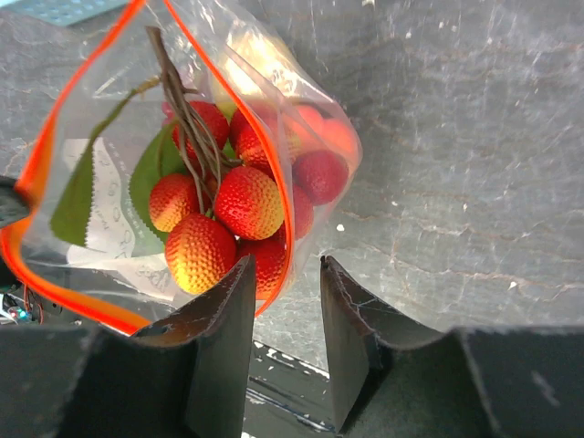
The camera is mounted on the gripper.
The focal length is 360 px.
### whats closer to the camera the spot at pixel (x=202, y=413) or the spot at pixel (x=297, y=26)
the spot at pixel (x=202, y=413)

### Could you estimate how far the spot at pixel (x=211, y=108) is from the camera in inches?
8.6 in

### Could you estimate how far the spot at pixel (x=305, y=374) is from the camera in inches?
14.8 in

### Depth to the spot at pixel (x=195, y=317), please. Give it in inches.
3.3 in

